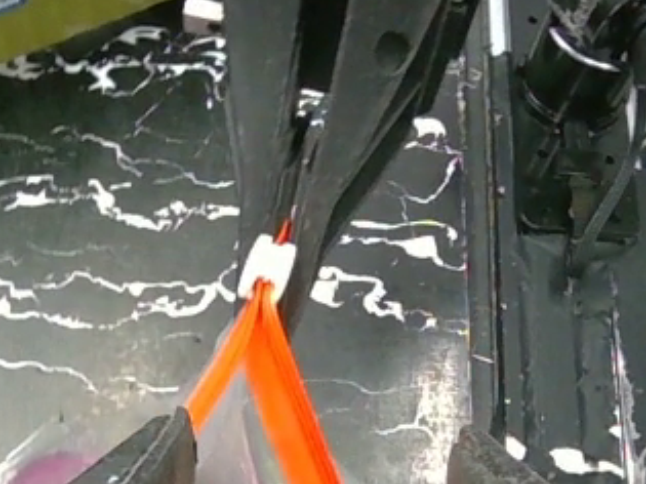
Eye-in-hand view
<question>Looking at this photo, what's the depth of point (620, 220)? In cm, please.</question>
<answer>50.3</answer>
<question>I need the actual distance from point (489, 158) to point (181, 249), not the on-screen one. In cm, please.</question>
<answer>18.4</answer>
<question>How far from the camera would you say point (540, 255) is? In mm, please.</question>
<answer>495</answer>
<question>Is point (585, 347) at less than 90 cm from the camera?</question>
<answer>Yes</answer>
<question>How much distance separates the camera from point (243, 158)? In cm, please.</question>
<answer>21.5</answer>
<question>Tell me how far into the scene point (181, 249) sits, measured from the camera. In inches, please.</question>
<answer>18.8</answer>
